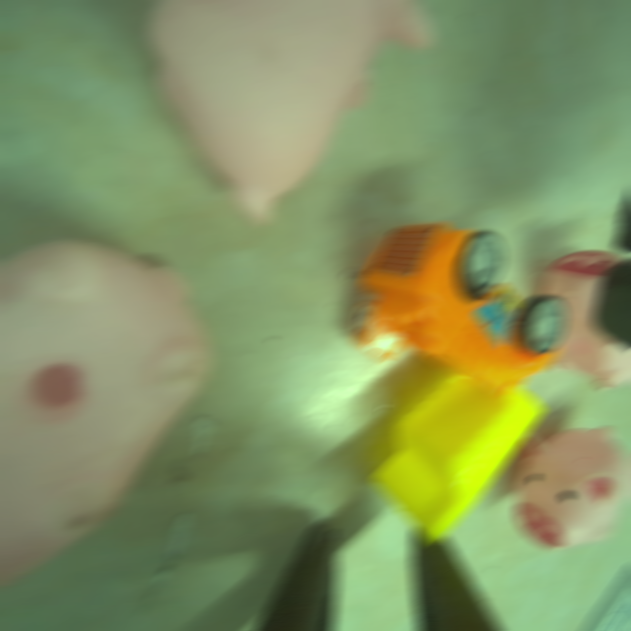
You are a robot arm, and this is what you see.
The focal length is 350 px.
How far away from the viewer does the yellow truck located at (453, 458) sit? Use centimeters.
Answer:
7.6 centimeters
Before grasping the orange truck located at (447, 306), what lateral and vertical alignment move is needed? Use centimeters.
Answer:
right by 1.6 centimeters / up by 6.1 centimeters
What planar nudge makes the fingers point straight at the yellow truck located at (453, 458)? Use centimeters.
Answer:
right by 2.0 centimeters / up by 3.0 centimeters
